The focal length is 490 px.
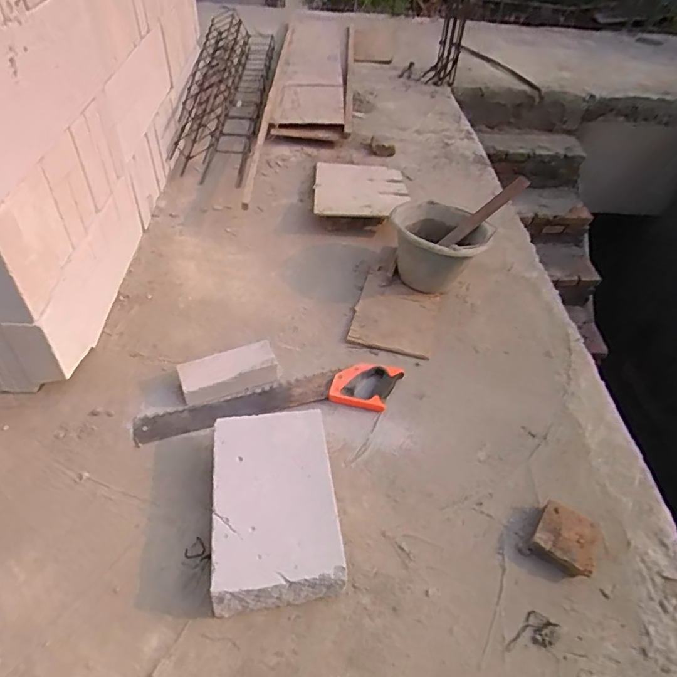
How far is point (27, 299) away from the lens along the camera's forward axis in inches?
34.18

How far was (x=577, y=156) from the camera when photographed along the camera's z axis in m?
2.147

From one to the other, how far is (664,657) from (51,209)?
4.229 ft

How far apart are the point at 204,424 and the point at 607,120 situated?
224.7 centimetres

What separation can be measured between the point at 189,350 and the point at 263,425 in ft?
1.105

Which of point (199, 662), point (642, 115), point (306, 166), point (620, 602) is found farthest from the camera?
point (642, 115)

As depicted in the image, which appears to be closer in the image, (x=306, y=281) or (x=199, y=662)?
(x=199, y=662)

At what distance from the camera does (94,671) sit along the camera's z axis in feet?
2.302

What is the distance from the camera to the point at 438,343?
3.981 feet

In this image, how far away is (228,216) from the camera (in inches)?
60.26

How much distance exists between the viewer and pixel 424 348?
1183 millimetres

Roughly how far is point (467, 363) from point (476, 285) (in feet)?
0.933

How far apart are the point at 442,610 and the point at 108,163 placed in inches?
46.80

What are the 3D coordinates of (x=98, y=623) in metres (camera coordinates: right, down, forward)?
(-0.362, 0.429, 0.744)

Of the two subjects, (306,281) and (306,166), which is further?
(306,166)

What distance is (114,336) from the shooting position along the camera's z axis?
1162 millimetres

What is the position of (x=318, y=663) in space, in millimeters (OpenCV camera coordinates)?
(-29, 475, 722)

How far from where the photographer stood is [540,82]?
2.476m

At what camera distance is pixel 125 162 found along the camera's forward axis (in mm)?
1301

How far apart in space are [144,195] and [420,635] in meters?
1.316

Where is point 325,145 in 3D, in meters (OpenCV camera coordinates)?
(-0.052, -0.784, 2.003)

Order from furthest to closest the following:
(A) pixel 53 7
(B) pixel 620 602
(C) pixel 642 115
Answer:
(C) pixel 642 115 → (A) pixel 53 7 → (B) pixel 620 602

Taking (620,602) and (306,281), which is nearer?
(620,602)
